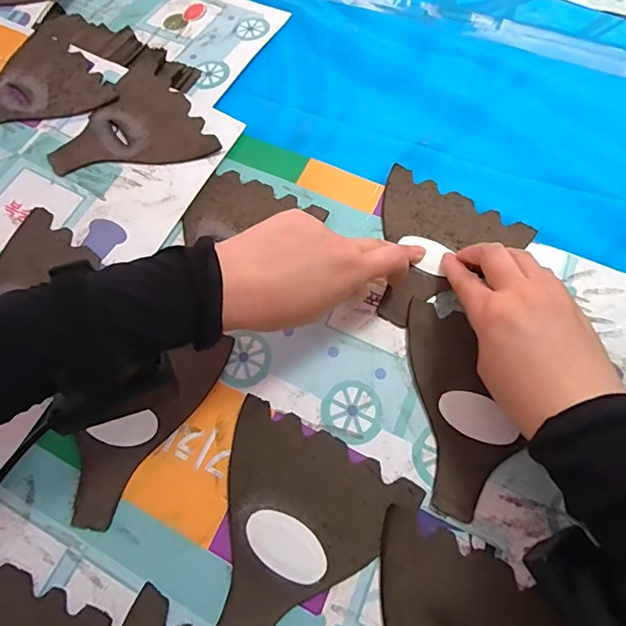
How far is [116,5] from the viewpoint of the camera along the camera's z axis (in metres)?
0.455

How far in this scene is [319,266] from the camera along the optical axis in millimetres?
266

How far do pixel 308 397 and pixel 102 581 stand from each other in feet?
0.518

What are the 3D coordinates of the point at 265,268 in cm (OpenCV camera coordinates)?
(-2.8, -2.7, 25.5)

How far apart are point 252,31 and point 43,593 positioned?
1.618ft

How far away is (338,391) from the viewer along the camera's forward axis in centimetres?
31.3

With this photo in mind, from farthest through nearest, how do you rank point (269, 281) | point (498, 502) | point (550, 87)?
point (550, 87)
point (498, 502)
point (269, 281)

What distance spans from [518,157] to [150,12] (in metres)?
0.418

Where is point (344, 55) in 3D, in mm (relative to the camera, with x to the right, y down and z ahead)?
(33, -269, 426)

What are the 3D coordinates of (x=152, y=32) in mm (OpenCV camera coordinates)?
(-172, -301, 436)

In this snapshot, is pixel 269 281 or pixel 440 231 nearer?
pixel 269 281

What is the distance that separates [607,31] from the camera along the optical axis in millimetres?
429

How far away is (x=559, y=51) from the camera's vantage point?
1.375ft

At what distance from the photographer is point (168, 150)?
1.205 ft

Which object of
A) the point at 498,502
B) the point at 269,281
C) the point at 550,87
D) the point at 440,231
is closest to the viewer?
the point at 269,281

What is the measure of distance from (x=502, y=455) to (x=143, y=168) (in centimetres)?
34.4

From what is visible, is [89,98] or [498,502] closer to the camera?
[498,502]

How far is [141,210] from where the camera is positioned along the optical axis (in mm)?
353

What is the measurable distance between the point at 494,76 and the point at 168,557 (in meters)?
0.475

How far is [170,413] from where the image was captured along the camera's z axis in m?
0.307

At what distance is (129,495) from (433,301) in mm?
241

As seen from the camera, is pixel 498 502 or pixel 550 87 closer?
pixel 498 502

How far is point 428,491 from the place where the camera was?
29.0 centimetres
